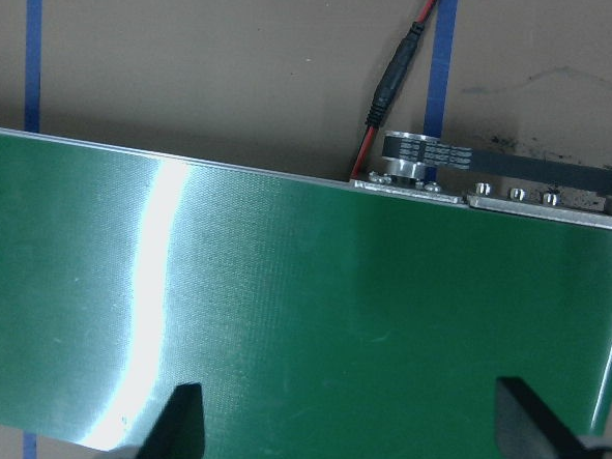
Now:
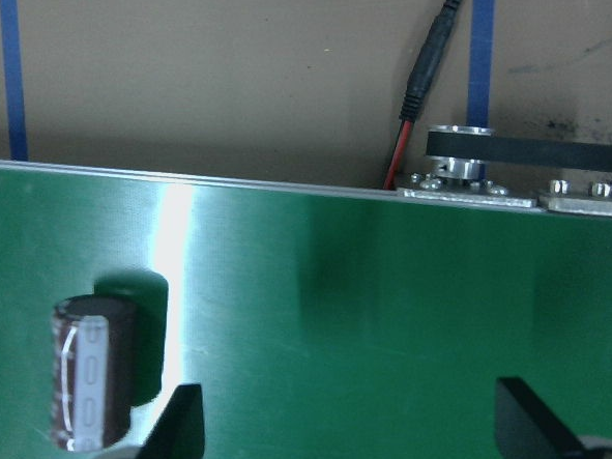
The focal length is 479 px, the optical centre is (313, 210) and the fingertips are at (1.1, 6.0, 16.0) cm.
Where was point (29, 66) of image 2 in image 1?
[48, 53]
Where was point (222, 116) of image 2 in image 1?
[213, 109]
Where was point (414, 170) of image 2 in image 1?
[373, 169]
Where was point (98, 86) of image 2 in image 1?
[107, 75]
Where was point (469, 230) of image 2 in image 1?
[406, 219]
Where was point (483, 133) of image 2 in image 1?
[428, 140]
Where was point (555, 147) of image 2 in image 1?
[489, 157]
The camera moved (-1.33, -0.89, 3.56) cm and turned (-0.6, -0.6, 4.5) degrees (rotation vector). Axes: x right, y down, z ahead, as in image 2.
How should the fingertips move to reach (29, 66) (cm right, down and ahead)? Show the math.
Same point in image 1: (48, 53)
Lens distortion: small
With the camera's turn undone = (48, 53) rotated by (0.6, 0.6, -4.5) degrees = (42, 69)
Shift in x = 42 − 29 = 13 px
Pixels from centre = 42 − 313 = -271 px
Depth = (focal length × move right − pixels from centre × move ahead) ÷ shift = (479 × (-1.33) − (-271) × 3.56) ÷ 13 = (-637.07 − (-964.76)) ÷ 13 = 327.69 ÷ 13 = 25.2 cm
Right of the camera = (x − centre x) × depth ÷ focal length = (29 − 313) × 25.2 ÷ 479 = -14.9 cm
Down from the camera = (y − centre y) × depth ÷ focal length = (66 − 210) × 25.2 ÷ 479 = -7.6 cm
Offset = (right, down, depth) − fingertips = (-14.9, -7.6, 25.2) − (1.1, 6.0, 16.0) = (-16.0, -13.6, 9.2) cm
Between the fingers? no
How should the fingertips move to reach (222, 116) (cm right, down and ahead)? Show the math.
Same point in image 1: (213, 109)
Lens distortion: small, but the point shifts too little to triangulate reliably
Estimated depth ≈ 24.5 cm
Right of the camera = (x − centre x) × depth ÷ focal length = (222 − 313) × 24.5 ÷ 479 = -4.7 cm
Down from the camera = (y − centre y) × depth ÷ focal length = (116 − 210) × 24.5 ÷ 479 = -4.8 cm
Offset = (right, down, depth) − fingertips = (-4.7, -4.8, 24.5) − (1.1, 6.0, 16.0) = (-5.8, -10.8, 8.5) cm
Between the fingers? no
